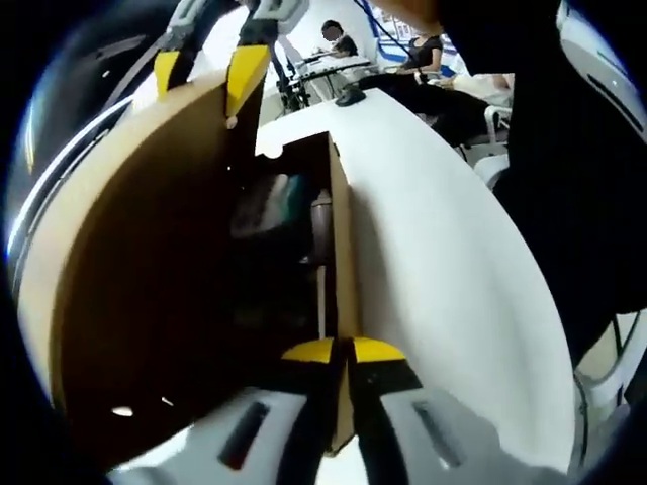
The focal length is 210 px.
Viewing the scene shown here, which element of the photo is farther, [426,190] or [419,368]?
[426,190]

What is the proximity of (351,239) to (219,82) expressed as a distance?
0.186 m

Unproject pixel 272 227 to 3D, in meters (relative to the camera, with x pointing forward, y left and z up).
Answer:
(0.214, 0.067, 0.018)

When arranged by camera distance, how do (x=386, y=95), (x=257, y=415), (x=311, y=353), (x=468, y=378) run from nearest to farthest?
1. (x=257, y=415)
2. (x=311, y=353)
3. (x=468, y=378)
4. (x=386, y=95)

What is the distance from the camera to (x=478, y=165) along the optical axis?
39.8 cm

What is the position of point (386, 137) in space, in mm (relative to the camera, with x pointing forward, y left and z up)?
(348, -91, 198)

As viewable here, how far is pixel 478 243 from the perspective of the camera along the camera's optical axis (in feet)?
0.631

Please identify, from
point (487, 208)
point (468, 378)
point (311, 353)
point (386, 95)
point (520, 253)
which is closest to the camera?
point (311, 353)

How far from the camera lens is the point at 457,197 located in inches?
9.15

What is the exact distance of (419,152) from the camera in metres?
0.301

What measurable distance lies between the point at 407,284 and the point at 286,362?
14.4 centimetres

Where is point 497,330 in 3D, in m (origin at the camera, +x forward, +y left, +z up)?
(0.140, -0.145, -0.077)

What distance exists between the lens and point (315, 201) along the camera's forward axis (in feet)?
0.862

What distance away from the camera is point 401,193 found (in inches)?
10.30

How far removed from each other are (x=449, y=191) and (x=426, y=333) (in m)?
0.179

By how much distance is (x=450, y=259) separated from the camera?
7.67 inches

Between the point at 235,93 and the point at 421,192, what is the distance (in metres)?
0.235

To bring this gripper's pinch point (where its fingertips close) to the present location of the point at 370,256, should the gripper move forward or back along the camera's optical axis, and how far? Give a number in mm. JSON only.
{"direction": "forward", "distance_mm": 102}

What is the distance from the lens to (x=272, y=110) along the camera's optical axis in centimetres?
203.3

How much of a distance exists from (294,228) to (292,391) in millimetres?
171

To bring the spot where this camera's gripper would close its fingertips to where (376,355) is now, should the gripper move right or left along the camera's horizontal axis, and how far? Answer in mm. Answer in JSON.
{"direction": "right", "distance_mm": 21}

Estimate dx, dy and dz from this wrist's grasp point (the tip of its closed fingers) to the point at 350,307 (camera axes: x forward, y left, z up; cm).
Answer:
(2.9, -1.2, 0.4)

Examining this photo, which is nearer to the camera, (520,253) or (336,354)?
(336,354)

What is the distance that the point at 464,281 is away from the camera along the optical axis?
17.8cm

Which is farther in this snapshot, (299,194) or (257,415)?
(299,194)

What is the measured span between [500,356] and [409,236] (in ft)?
0.520

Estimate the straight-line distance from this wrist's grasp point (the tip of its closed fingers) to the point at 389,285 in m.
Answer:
0.094
